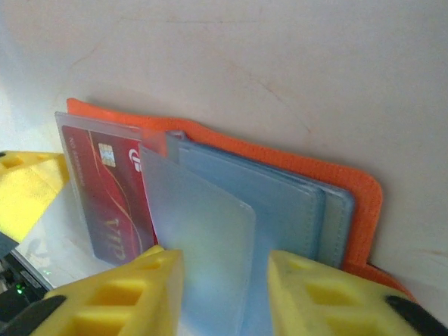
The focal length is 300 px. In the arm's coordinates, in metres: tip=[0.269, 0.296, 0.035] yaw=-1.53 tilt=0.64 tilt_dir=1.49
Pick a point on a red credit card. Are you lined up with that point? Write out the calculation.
Red credit card: at (106, 168)
Spot straight below the gripper: (244, 245)
Error right in the picture ≈ -0.074 m
Error up in the picture ≈ 0.010 m
Picture right, in the arm's axes = (cos(yaw), sin(yaw)) = (cos(-1.53), sin(-1.53)) = (0.041, -0.999)
Picture up, in the arm's axes = (-sin(yaw), cos(yaw)) = (0.999, 0.041)
Move = error right × picture right + error up × picture up = -0.074 × (0.041, -0.999) + 0.010 × (0.999, 0.041) = (0.007, 0.074) m
Target = tip + move = (0.269, 0.296) + (0.007, 0.074) = (0.276, 0.370) m
Distance to move = √(0.007² + 0.074²) = 0.074 m
Lined up (within 0.02 m)? 0.074 ≥ 0.02, so no
